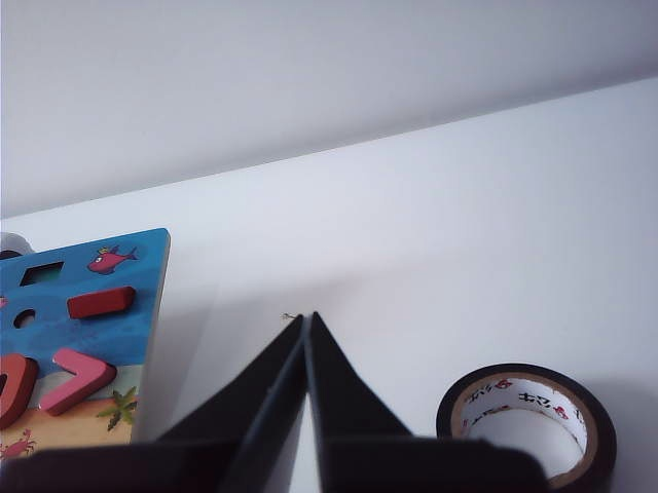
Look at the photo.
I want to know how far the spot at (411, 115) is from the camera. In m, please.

0.557 m

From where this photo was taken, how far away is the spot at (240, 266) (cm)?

37.2 cm

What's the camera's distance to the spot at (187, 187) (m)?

0.546 m

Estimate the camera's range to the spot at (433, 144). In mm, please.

488 mm

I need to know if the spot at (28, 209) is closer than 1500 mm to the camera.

Yep

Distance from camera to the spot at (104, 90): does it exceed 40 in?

Nope

